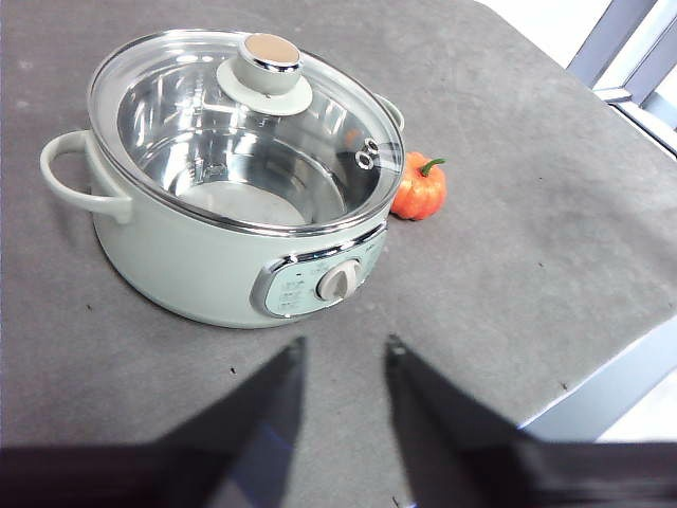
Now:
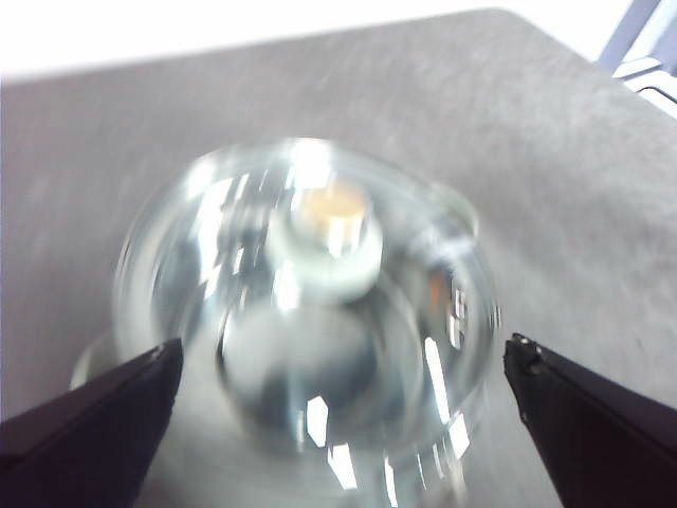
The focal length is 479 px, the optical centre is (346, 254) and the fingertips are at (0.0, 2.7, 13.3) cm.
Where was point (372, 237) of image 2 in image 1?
[301, 86]
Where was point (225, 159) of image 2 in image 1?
[191, 31]
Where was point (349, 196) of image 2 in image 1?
[286, 46]
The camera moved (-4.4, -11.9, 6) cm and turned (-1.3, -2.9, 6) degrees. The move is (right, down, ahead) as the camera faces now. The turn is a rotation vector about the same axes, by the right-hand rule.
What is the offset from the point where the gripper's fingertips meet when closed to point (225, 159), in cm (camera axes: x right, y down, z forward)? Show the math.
In image 1: (191, 31)
Lens distortion: small
With the camera's turn undone = (191, 31) rotated by (1.3, 2.9, -6) degrees = (193, 38)
Shift in y = 38 − 159 = -121 px
Pixels from centre = 38 − 254 = -216 px
Depth = (focal length × move down − pixels from centre × move ahead) / shift = (479 × (-11.9) − (-216) × 6) / (-121) = (-5700.1 − (-1296)) / (-121) = -4404.1 / (-121) = 36.4 cm
Right of the camera = (x − centre x) × depth / focal length = (225 − 346) × 36.4 / 479 = -9.2 cm
Down from the camera = (y − centre y) × depth / focal length = (159 − 254) × 36.4 / 479 = -7.2 cm
Offset = (right, down, depth) − fingertips = (-9.2, -7.2, 36.4) − (0.0, 2.7, 13.3) = (-9.2, -9.9, 23.1) cm
Would the fingertips close on that exact spot? no
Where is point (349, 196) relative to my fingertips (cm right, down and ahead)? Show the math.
In image 1: (286, 46)
Lens distortion: small
With the camera's turn undone = (286, 46) rotated by (1.3, 2.9, -6) degrees = (288, 41)
Shift in y = 41 − 196 = -155 px
Pixels from centre = 41 − 254 = -213 px
Depth = (focal length × move down − pixels from centre × move ahead) / shift = (479 × (-11.9) − (-213) × 6) / (-155) = (-5700.1 − (-1278)) / (-155) = -4422.1 / (-155) = 28.5 cm
Right of the camera = (x − centre x) × depth / focal length = (349 − 346) × 28.5 / 479 = 0.2 cm
Down from the camera = (y − centre y) × depth / focal length = (196 − 254) × 28.5 / 479 = -3.5 cm
Offset = (right, down, depth) − fingertips = (0.2, -3.5, 28.5) − (0.0, 2.7, 13.3) = (0.2, -6.2, 15.2) cm
Would the fingertips close on that exact spot? no
